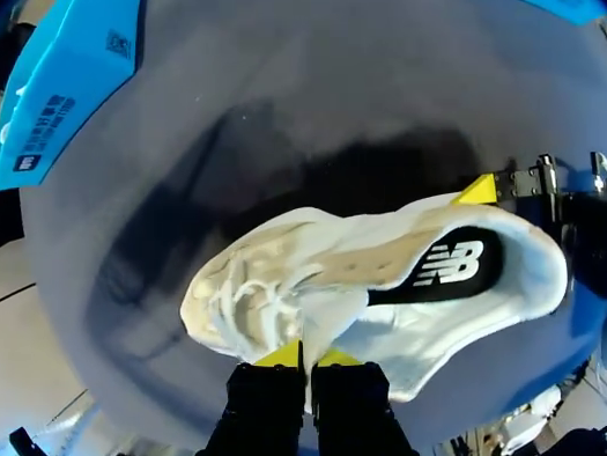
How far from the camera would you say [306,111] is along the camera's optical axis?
0.639 feet

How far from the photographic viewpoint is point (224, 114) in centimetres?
20.5

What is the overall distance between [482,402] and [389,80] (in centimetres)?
41.5

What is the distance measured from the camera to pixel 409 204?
7.56 inches

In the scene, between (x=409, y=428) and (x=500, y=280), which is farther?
(x=409, y=428)

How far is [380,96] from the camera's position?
183 mm

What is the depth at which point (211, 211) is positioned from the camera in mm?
220

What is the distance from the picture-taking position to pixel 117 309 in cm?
26.6

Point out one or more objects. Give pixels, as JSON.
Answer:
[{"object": "tongue", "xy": [308, 310]}]

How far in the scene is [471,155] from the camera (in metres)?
0.177

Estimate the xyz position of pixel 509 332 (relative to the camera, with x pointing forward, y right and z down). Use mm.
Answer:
(191, 243, 118)

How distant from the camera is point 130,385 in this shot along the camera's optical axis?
0.298 m

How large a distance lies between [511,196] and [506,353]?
21.7 centimetres

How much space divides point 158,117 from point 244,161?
0.124m

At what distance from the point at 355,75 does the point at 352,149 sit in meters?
0.071

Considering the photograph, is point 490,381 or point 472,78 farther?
point 490,381

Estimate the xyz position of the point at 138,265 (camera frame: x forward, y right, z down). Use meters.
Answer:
(0.245, -0.201, 0.041)
